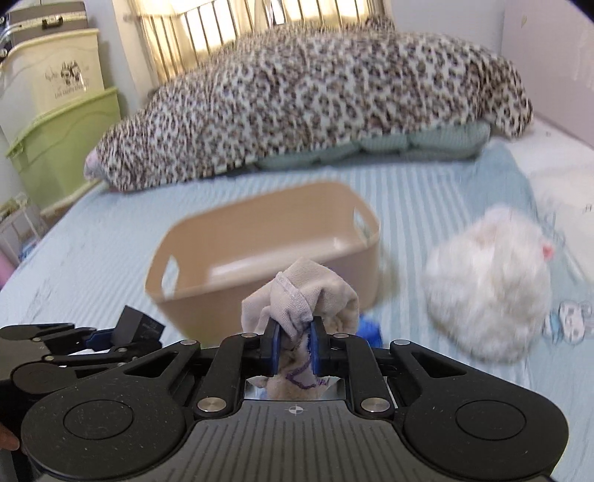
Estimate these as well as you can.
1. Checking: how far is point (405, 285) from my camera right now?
Roughly 37.1 cm.
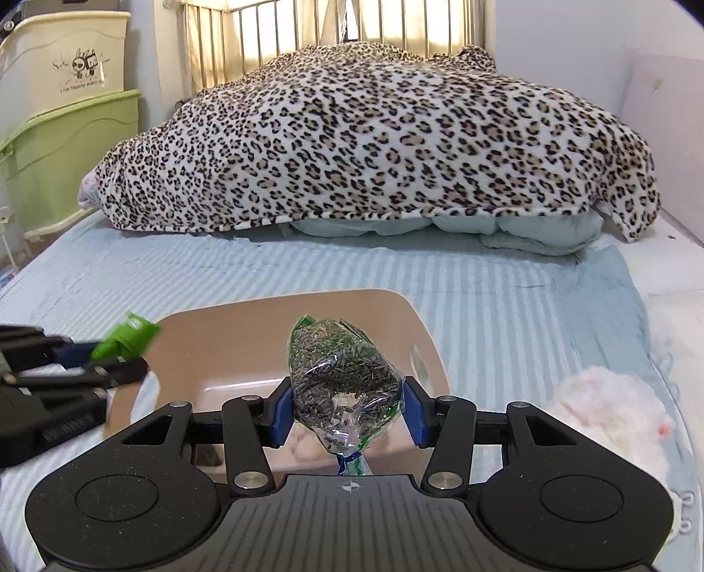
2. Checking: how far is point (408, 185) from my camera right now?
Roughly 56.0 cm.
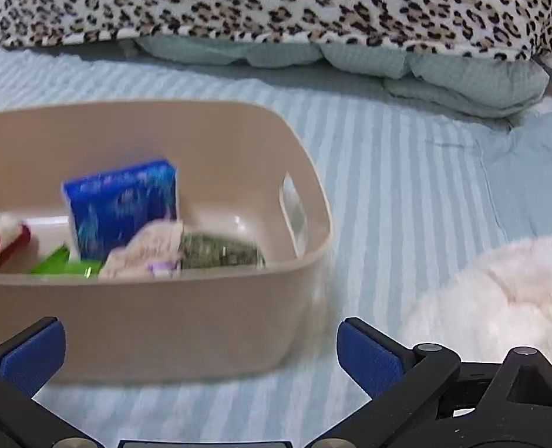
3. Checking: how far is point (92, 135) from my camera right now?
Roughly 34.8 cm.
